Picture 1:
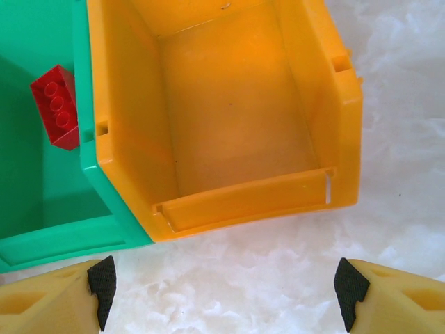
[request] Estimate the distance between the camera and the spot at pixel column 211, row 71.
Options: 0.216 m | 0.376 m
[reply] 0.216 m
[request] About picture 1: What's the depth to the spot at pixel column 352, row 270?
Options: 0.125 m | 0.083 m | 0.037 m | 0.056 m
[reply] 0.083 m
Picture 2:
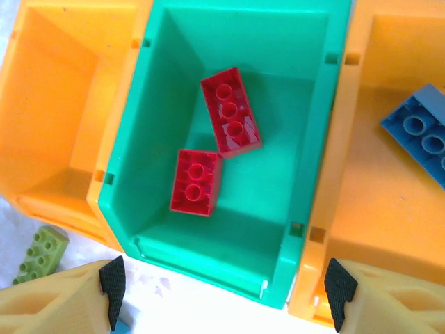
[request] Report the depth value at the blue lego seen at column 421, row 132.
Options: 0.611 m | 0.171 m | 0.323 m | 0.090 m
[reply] 0.171 m
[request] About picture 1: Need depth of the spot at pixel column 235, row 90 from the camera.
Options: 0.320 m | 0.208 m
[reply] 0.208 m
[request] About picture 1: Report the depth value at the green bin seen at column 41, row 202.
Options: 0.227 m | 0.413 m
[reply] 0.227 m
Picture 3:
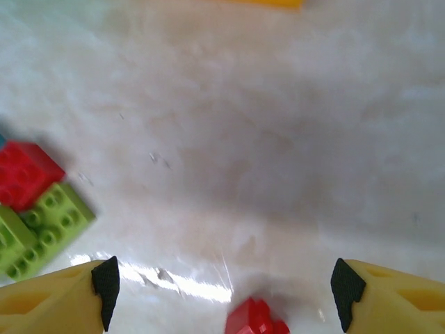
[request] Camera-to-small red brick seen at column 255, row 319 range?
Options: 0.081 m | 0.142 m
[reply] 0.142 m
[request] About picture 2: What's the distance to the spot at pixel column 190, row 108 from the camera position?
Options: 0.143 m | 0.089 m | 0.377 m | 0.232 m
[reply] 0.232 m
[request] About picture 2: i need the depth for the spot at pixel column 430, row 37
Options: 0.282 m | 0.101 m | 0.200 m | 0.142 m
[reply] 0.142 m
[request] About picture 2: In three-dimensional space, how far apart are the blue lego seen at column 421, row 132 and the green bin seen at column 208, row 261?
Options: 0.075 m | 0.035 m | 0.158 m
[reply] 0.158 m
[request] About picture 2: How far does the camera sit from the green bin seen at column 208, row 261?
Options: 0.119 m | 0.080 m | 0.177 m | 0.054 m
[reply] 0.177 m
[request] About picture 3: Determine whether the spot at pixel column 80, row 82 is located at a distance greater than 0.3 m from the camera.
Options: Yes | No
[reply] No
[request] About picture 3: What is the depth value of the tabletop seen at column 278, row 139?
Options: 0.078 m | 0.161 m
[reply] 0.161 m
